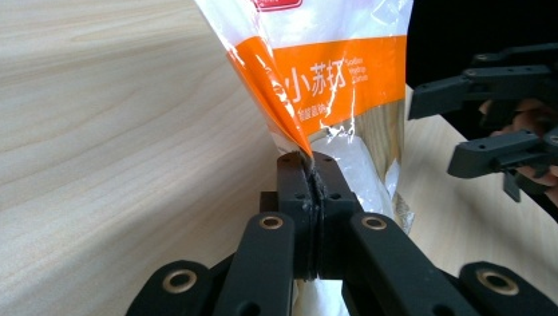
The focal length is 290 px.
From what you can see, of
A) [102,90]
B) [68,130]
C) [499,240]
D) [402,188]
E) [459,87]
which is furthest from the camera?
[499,240]

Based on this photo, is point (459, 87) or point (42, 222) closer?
point (42, 222)

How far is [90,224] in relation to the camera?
0.12 metres

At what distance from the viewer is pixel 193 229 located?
5.56 inches

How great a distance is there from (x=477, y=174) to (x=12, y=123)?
0.24 m

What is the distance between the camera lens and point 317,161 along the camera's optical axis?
0.10 m

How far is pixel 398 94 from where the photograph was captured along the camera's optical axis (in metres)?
0.16

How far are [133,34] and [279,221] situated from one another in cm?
18.6

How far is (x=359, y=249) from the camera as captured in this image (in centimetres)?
6.6

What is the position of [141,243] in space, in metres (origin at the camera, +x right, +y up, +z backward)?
(-0.061, -0.037, -0.127)

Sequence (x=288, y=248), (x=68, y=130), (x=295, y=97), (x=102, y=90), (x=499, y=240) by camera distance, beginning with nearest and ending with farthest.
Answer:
(x=288, y=248), (x=295, y=97), (x=68, y=130), (x=102, y=90), (x=499, y=240)

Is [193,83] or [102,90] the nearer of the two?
[102,90]

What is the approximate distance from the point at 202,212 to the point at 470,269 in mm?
120

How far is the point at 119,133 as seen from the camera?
5.94 inches

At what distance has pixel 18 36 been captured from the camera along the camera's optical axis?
0.15 meters

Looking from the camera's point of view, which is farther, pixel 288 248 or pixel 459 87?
pixel 459 87

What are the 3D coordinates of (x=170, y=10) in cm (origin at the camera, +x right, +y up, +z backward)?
(-8.6, 11.7, -22.9)

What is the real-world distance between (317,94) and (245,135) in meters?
0.09

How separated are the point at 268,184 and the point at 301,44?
0.10m

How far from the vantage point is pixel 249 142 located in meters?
0.19

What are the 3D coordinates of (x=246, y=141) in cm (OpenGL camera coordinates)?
(-2.1, 1.1, -18.9)

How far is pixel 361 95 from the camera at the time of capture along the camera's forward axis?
0.446 feet
